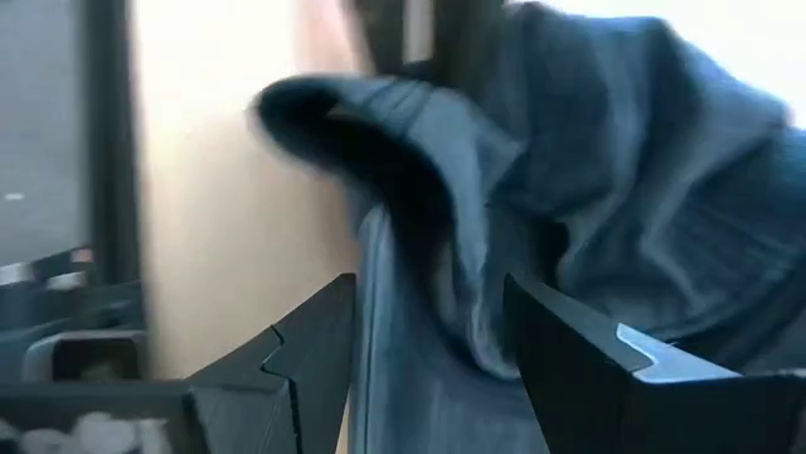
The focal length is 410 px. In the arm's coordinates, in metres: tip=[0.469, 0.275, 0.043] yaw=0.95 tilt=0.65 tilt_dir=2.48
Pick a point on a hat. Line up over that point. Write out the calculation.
Hat: pixel (422, 290)
Where the gripper would land: (432, 305)
Gap right in the image ~ -0.003 m
Gap up in the image ~ 0.004 m
Image right, in the arm's axes = (cos(yaw), sin(yaw)) = (cos(0.95), sin(0.95)) = (0.582, 0.813)
Image up, in the arm's axes = (-sin(yaw), cos(yaw)) = (-0.813, 0.582)
Move = gap right * image right + gap up * image up = -0.003 * (0.582, 0.813) + 0.004 * (-0.813, 0.582) = (-0.005, 0.000) m
Target = tip + move = (0.469, 0.275) + (-0.005, 0.000) = (0.464, 0.275) m
Length of the move = sqrt((-0.005)**2 + 0.000**2) = 0.005 m
Lined up already (within 0.02 m)? 0.005 < 0.02, so yes
